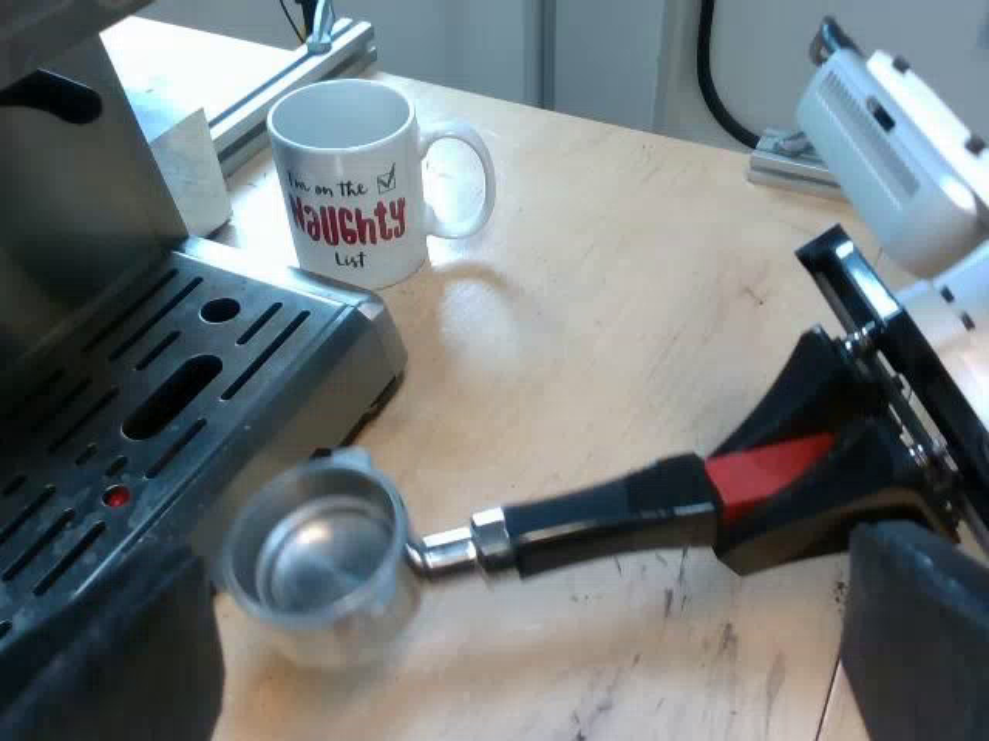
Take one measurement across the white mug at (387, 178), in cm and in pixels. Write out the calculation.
Actual size: about 11.3 cm
Edges: (364, 81), (410, 274)
Size in pixels = sqrt((410 - 364)^2 + (274 - 81)^2) = 198 px
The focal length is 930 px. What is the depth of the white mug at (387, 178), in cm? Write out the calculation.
Distance from the camera = focal length * actual size / size in pixels = 930 * 11.3 / 198 = 53.1 cm
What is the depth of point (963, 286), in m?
0.276
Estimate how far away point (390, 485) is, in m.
0.317
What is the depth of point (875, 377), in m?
0.298
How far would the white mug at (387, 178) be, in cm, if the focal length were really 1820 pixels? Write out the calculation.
Distance from the camera = focal length * actual size / size in pixels = 1820 * 11.3 / 198 = 103.9 cm
